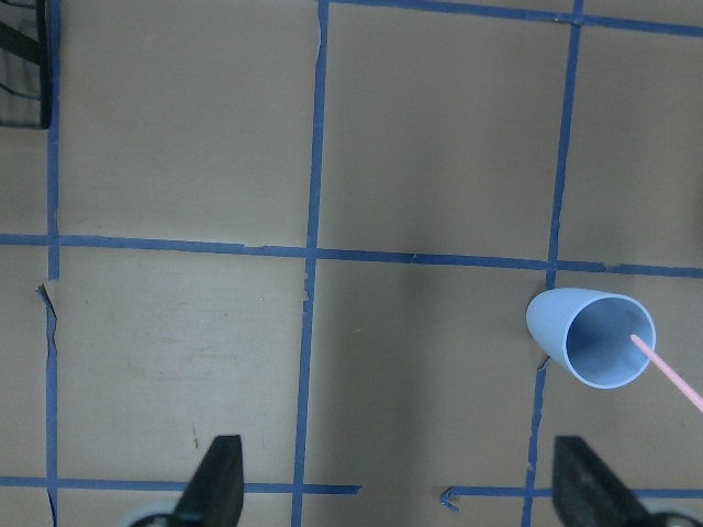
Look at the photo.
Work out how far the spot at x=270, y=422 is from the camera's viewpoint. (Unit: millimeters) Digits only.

504

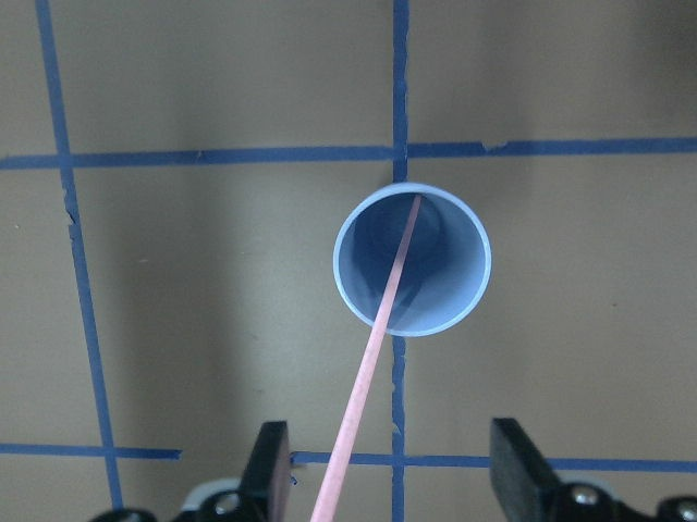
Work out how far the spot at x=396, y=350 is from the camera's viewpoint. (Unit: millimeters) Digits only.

378

